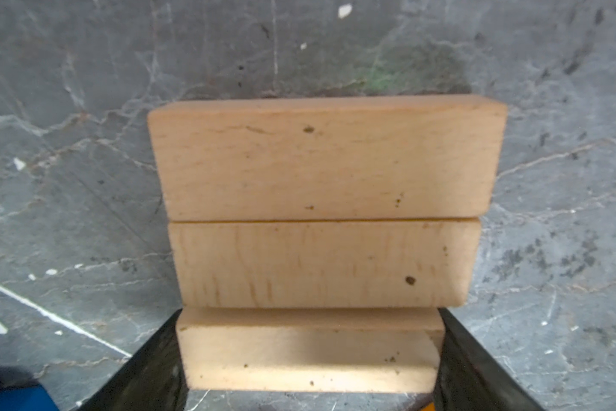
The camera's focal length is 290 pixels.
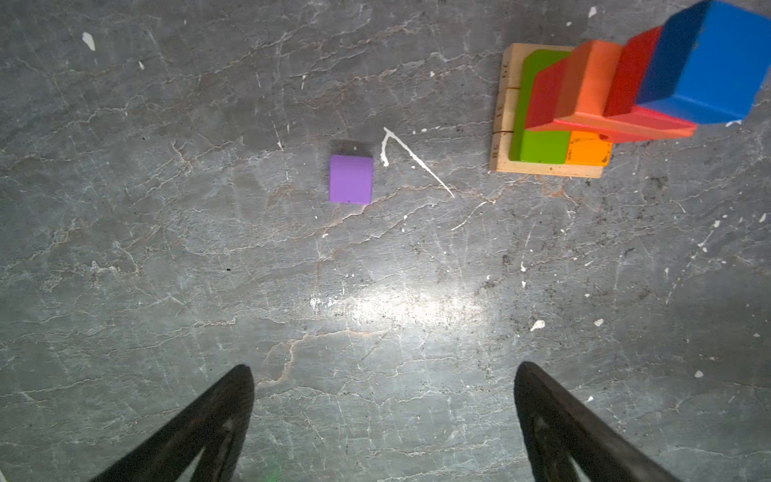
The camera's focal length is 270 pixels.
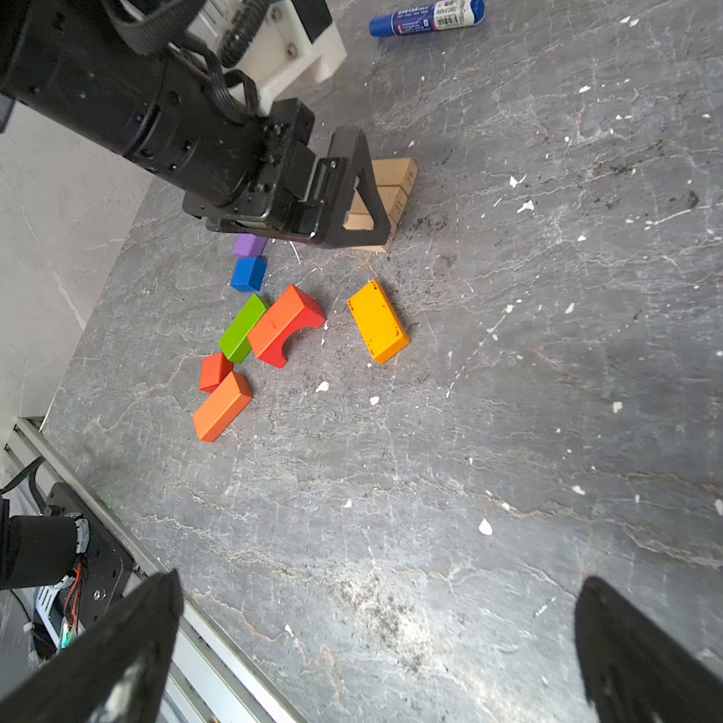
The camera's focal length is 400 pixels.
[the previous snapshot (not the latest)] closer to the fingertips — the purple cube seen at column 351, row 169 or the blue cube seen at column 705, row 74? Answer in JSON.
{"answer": "purple cube"}
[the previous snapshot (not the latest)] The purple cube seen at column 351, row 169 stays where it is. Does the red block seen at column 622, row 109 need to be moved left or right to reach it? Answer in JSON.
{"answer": "left"}
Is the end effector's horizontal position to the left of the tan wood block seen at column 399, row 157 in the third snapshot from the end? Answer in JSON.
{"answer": true}
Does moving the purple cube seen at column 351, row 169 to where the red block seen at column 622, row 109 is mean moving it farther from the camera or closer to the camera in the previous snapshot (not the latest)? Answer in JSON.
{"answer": "closer"}
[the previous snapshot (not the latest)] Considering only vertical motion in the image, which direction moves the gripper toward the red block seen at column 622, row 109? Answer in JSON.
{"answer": "up"}
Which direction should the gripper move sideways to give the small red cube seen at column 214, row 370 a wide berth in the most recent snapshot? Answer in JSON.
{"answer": "right"}
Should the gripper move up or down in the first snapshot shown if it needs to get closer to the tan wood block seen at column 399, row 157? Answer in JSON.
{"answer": "up"}
